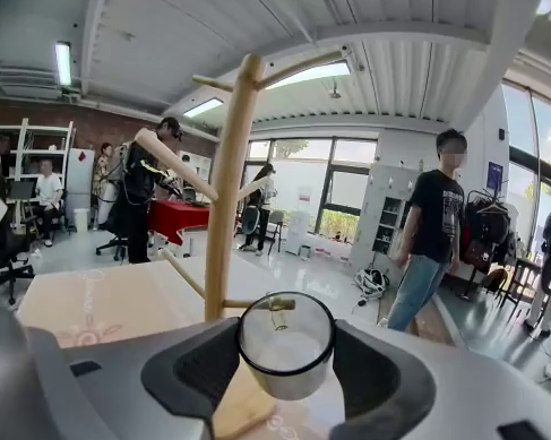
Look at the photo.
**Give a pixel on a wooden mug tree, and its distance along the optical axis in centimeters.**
(226, 191), 12 cm

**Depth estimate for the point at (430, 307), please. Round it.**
134 cm

